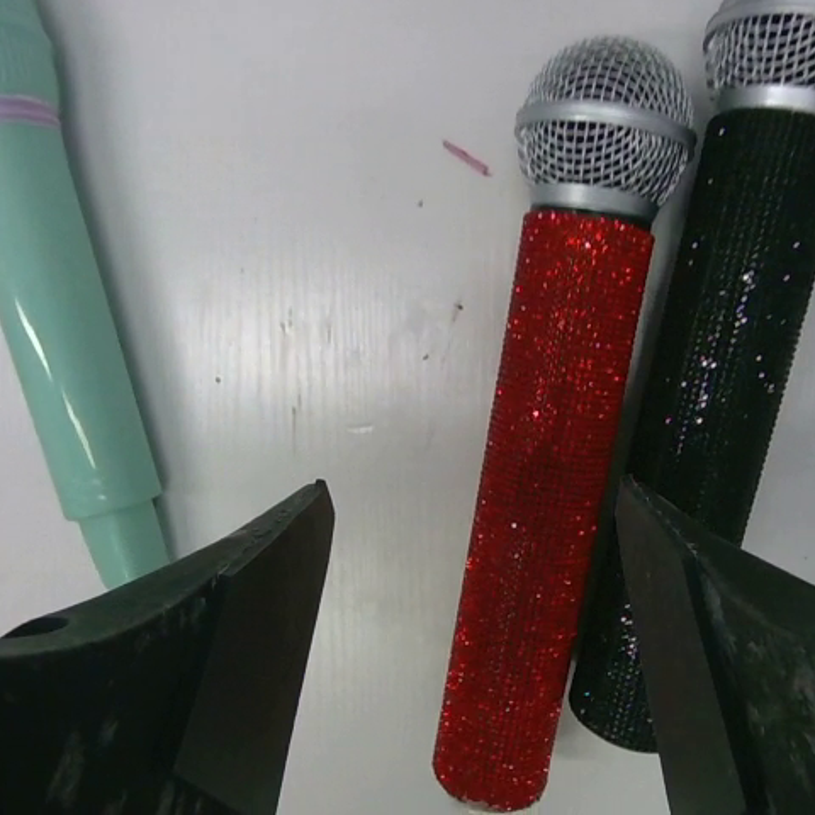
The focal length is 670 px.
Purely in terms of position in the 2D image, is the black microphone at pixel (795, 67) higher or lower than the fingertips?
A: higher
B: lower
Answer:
A: higher
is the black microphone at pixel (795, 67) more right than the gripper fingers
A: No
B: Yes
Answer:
B: Yes
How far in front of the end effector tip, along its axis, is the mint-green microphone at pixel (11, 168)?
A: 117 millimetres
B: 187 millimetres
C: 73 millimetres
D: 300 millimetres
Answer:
A: 117 millimetres
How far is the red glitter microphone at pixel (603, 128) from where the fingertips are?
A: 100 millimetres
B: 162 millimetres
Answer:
A: 100 millimetres
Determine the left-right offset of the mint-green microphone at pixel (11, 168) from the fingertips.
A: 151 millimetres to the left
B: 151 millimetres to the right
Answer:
A: 151 millimetres to the left
